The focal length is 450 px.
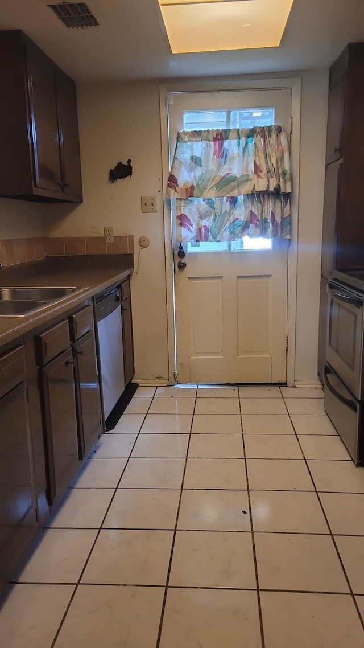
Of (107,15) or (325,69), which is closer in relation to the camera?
(107,15)

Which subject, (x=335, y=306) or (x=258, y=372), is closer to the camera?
(x=335, y=306)

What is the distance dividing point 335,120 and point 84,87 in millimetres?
1640

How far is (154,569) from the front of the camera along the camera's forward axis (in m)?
1.58

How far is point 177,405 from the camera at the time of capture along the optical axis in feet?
9.91

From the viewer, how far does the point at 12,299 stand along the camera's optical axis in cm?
226

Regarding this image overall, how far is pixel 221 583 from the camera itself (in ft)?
4.97

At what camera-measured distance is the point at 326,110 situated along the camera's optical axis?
2.94 meters

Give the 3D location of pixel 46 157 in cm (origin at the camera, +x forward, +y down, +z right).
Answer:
(250, -92, -74)

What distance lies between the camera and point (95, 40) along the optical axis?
2.31m

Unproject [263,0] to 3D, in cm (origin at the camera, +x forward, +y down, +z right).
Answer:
(225, -160, 40)

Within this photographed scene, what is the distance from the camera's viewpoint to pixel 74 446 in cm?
203

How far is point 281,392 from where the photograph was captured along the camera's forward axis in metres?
3.21

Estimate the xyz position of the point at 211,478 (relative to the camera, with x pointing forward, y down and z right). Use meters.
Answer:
(2.14, 0.73, 0.14)

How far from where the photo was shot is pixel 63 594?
1.49 metres

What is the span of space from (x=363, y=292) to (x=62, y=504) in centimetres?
164

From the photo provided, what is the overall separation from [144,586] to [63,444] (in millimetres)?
642

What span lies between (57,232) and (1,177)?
93 centimetres

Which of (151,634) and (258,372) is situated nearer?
(151,634)

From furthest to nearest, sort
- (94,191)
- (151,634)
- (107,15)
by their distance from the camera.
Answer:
(94,191) > (107,15) > (151,634)

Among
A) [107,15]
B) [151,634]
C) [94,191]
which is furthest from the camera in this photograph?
[94,191]

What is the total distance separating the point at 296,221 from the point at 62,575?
2477 millimetres

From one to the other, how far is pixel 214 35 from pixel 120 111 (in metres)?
0.82
